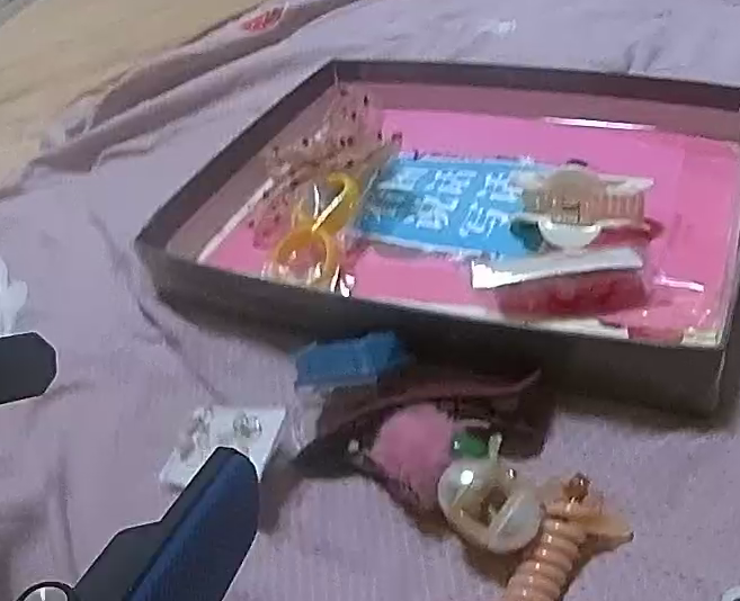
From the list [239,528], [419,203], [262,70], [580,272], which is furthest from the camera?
[262,70]

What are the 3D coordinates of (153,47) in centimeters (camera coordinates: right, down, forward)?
(-28.0, -30.1, 78.8)

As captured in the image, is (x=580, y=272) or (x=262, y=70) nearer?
(x=580, y=272)

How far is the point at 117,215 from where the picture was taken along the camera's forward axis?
0.469 m

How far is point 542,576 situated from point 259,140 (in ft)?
1.104

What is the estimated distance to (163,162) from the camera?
52.2cm

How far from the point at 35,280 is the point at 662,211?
406 mm

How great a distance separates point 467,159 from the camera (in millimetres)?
426

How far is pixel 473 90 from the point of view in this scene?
46.1 centimetres

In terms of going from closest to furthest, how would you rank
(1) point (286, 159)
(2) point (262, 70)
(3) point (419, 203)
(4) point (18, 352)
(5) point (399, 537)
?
(4) point (18, 352) → (5) point (399, 537) → (3) point (419, 203) → (1) point (286, 159) → (2) point (262, 70)

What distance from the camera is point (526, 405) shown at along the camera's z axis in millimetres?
283

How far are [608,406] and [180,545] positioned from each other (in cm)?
21.8

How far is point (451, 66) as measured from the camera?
460 mm

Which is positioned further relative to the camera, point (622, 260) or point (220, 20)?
point (220, 20)

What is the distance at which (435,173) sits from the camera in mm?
418

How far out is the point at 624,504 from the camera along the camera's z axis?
0.239 m

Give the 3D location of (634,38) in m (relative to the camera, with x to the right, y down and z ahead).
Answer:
(0.212, -0.219, 0.512)

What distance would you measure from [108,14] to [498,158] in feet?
2.809

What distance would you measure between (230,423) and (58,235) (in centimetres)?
26.4

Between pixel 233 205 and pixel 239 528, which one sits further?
pixel 233 205

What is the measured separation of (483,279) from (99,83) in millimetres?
615

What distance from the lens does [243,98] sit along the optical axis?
554mm

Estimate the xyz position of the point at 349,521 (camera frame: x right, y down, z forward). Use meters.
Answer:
(-0.011, 0.087, 0.265)
